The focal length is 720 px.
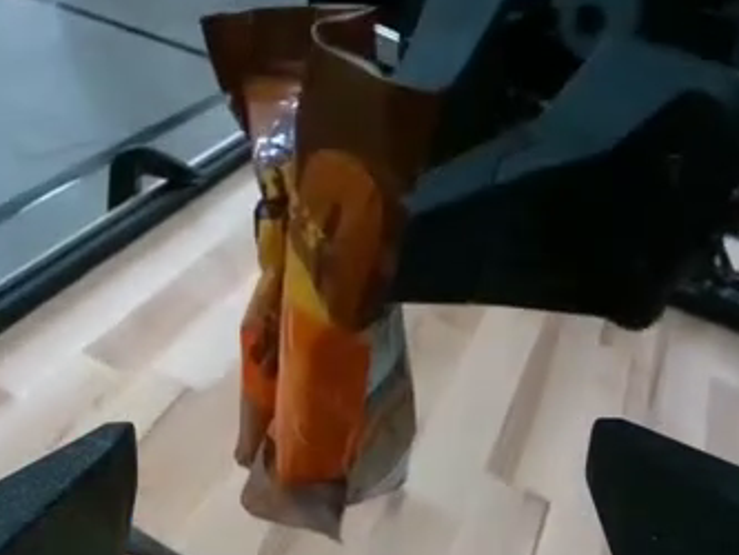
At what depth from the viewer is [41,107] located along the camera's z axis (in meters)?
2.62

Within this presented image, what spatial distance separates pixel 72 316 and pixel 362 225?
0.42 metres

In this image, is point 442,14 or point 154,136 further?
point 154,136

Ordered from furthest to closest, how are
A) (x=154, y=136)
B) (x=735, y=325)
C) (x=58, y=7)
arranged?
(x=58, y=7) > (x=154, y=136) > (x=735, y=325)

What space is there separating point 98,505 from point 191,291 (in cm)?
45.5

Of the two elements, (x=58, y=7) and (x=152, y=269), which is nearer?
(x=152, y=269)

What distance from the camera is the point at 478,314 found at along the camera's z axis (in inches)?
22.88

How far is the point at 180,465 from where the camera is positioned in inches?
15.72

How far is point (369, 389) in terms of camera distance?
5.19 inches

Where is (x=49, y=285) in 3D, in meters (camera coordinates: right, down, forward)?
(-0.227, 0.005, 0.490)

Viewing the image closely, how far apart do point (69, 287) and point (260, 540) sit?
0.25m

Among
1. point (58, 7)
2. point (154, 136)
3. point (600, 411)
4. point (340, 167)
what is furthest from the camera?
point (58, 7)

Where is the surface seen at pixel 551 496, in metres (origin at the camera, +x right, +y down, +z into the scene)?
(0.110, 0.134, 0.443)

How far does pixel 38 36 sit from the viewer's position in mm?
3158

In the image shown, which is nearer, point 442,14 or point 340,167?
point 340,167

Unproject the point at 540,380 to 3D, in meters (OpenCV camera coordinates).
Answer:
(0.122, 0.076, 0.532)

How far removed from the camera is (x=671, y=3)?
0.534 feet

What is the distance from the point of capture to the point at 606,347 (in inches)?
22.84

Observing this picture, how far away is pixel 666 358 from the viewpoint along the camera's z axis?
586 mm

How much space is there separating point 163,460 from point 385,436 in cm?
29.0

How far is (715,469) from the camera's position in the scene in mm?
89

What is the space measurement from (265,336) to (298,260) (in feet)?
0.12

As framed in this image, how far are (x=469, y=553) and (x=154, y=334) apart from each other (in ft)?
0.82
